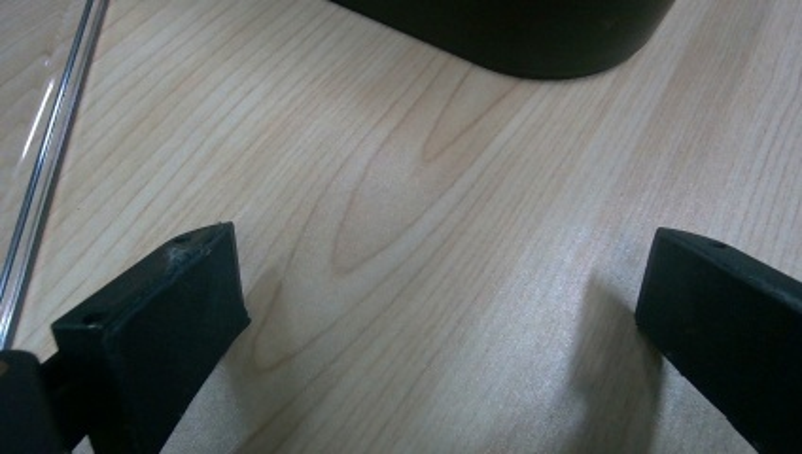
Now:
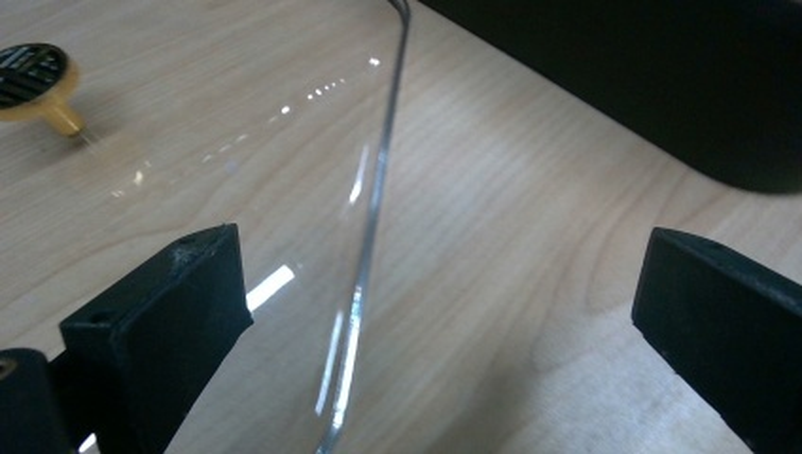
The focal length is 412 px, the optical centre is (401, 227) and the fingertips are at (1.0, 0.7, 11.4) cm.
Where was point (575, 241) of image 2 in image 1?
[322, 182]
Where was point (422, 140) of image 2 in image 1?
[126, 92]
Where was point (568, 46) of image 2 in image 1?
out of view
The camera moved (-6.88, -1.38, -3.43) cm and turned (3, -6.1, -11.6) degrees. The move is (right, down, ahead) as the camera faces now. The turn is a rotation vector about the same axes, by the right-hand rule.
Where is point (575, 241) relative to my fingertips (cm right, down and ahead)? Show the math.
Same point in image 1: (322, 182)
Lens distortion: small
Corrected for the turn = (322, 182) rotated by (-3, 6.1, 11.6) degrees = (375, 194)
Disparity in x = 375 − 575 = -200 px
Pixels from centre = 375 − 401 = -26 px
Depth = (focal length × move right − pixels from centre × move ahead) / disparity = (412 × (-6.88) − (-26) × (-3.43)) / (-200) = (-2834.56 − 89.18) / (-200) = -2923.74 / (-200) = 14.6 cm
Right of the camera = (x − centre x) × depth / focal length = (575 − 401) × 14.6 / 412 = 6.2 cm
Down from the camera = (y − centre y) × depth / focal length = (241 − 227) × 14.6 / 412 = 0.5 cm
Offset = (right, down, depth) − fingertips = (6.2, 0.5, 14.6) − (1.0, 0.7, 11.4) = (5.2, -0.2, 3.2) cm
Between the fingers? no
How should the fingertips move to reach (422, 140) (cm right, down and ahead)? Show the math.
Same point in image 1: (126, 92)
Lens distortion: small
Corrected for the turn = (126, 92) rotated by (-3, 6.1, 11.6) degrees = (217, 78)
Disparity in x = 217 − 422 = -205 px
Pixels from centre = 217 − 401 = -184 px
Depth = (focal length × move right − pixels from centre × move ahead) / disparity = (412 × (-6.88) − (-184) × (-3.43)) / (-205) = (-2834.56 − 631.12) / (-205) = -3465.68 / (-205) = 16.9 cm
Right of the camera = (x − centre x) × depth / focal length = (422 − 401) × 16.9 / 412 = 0.9 cm
Down from the camera = (y − centre y) × depth / focal length = (140 − 227) × 16.9 / 412 = -3.6 cm
Offset = (right, down, depth) − fingertips = (0.9, -3.6, 16.9) − (1.0, 0.7, 11.4) = (-0.1, -4.3, 5.5) cm
Between the fingers? no
